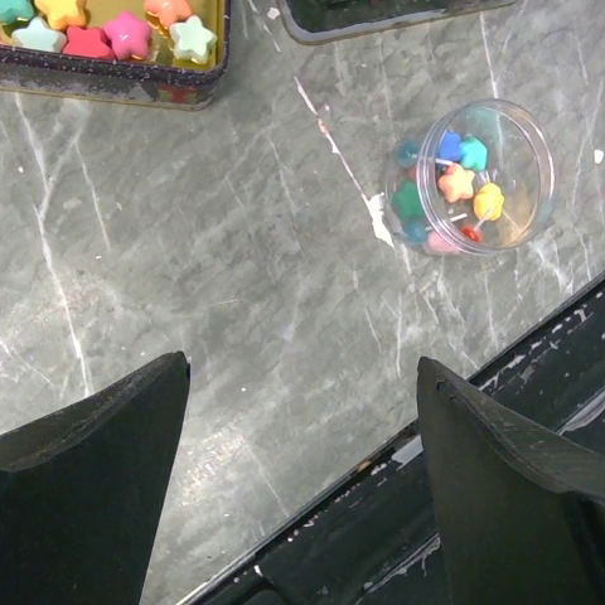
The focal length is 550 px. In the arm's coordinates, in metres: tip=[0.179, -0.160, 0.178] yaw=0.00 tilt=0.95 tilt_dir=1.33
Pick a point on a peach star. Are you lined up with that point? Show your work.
Peach star: pixel (455, 182)
Where the gripper would land if lowered straight down: (220, 341)
Gap right in the image ~ 0.137 m
Gap up in the image ~ 0.097 m
Image right, in the arm's axes = (cos(yaw), sin(yaw)) = (cos(0.00), sin(0.00)) = (1.000, 0.000)
Image up, in the arm's axes = (-sin(yaw), cos(yaw)) = (0.000, 1.000)
Move = gap right * image right + gap up * image up = 0.137 * (1.000, 0.000) + 0.097 * (0.000, 1.000) = (0.137, 0.097) m
Goal = tip + move = (0.179, -0.160) + (0.137, 0.097) = (0.316, -0.063) m
Distance to move = sqrt(0.137**2 + 0.097**2) = 0.168 m
Lined up (within 0.02 m)? 0.168 >= 0.02, so no
